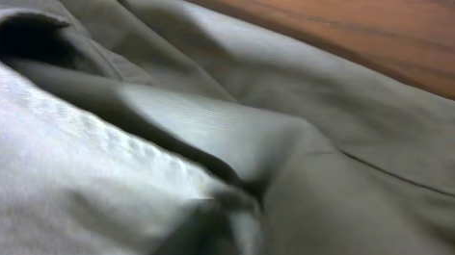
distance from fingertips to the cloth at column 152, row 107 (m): 0.064
